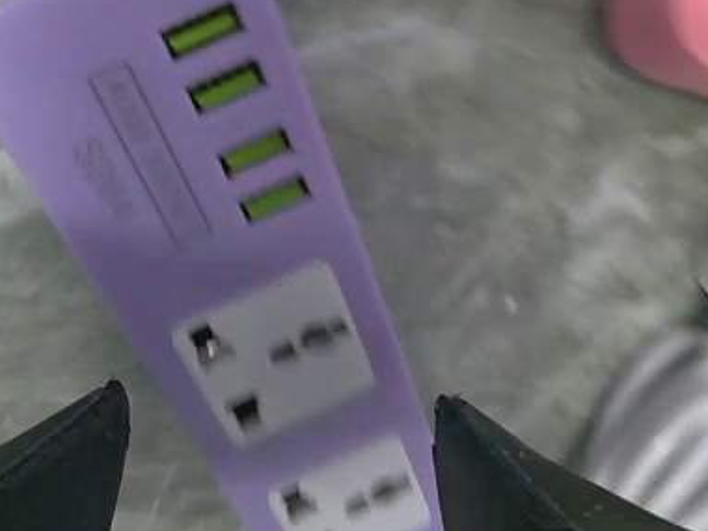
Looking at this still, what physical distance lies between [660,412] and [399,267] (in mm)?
86

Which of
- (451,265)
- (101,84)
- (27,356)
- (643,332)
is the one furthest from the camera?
(643,332)

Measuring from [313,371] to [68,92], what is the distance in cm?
7.2

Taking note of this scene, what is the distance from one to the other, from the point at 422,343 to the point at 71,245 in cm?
10.1

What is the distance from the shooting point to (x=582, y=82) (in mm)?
176

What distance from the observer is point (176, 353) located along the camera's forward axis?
0.139 m

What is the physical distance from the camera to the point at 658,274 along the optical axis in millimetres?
210

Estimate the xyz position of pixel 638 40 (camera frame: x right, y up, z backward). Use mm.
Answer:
(56, 45, -152)

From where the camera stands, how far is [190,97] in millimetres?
119

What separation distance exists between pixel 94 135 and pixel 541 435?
6.48 inches

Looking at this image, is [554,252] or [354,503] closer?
[354,503]

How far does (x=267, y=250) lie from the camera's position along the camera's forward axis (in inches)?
5.33

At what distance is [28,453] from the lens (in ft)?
0.329

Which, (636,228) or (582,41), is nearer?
(582,41)

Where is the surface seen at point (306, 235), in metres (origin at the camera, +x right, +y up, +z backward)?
(-0.009, 0.005, -0.136)

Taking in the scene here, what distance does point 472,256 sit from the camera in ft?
0.616

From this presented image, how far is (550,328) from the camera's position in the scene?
20.7 cm

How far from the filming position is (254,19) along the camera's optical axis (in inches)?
4.60

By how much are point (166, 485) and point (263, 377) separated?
64 millimetres

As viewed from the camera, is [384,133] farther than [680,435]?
No

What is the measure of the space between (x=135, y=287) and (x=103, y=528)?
44mm

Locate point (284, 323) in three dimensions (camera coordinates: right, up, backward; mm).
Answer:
(-14, -12, -143)

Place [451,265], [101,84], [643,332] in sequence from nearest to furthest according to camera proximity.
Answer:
[101,84]
[451,265]
[643,332]
